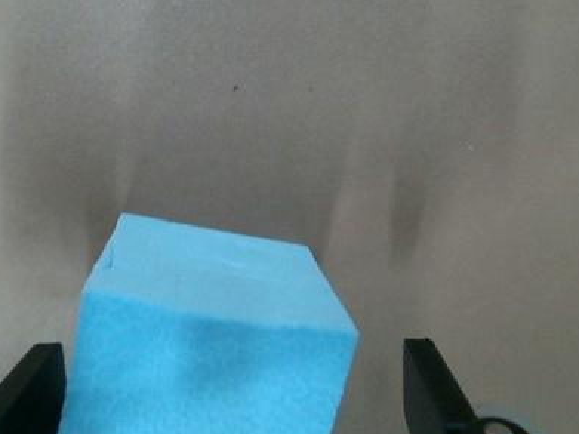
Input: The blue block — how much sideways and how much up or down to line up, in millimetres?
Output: Move 2 mm left and 23 mm up to align with the blue block.
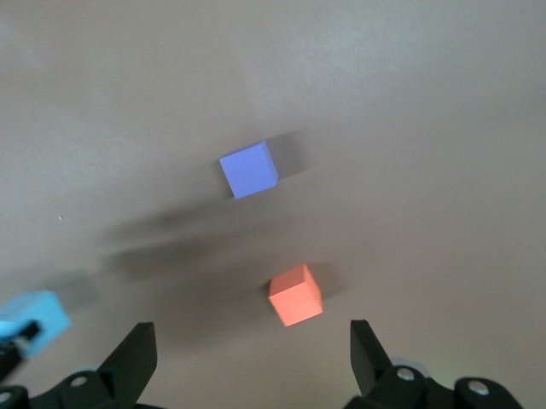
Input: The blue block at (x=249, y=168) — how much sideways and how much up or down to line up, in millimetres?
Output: Move 20 mm left and 77 mm up to align with the blue block at (x=249, y=168).
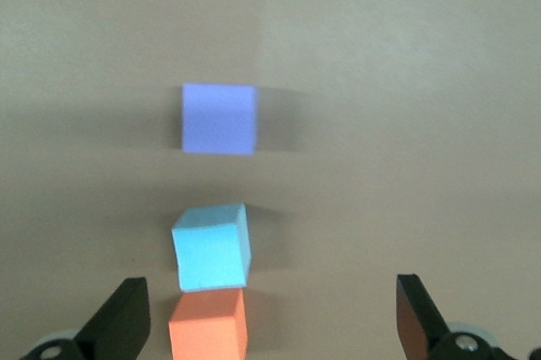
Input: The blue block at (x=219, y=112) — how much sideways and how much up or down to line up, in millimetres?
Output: Move 57 mm left and 52 mm up to align with the blue block at (x=219, y=112).
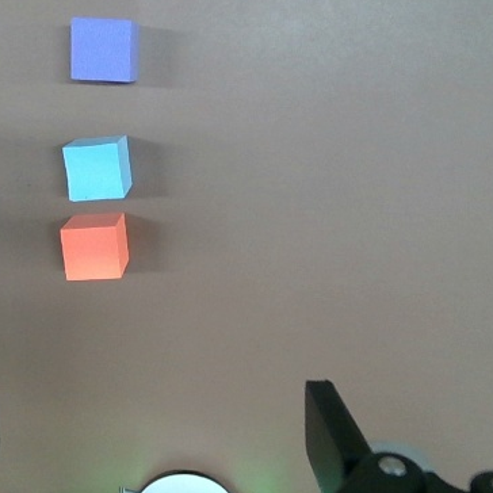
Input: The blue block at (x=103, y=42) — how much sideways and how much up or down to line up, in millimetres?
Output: Move 67 mm left and 173 mm up to align with the blue block at (x=103, y=42).
